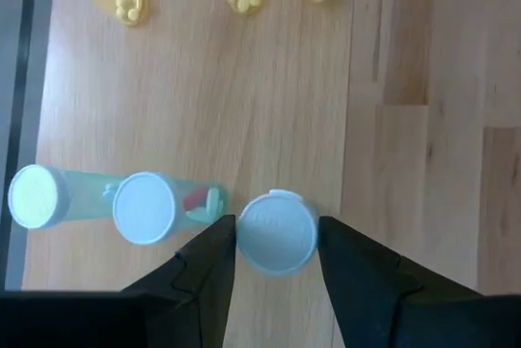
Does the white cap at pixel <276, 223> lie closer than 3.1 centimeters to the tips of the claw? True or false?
True.
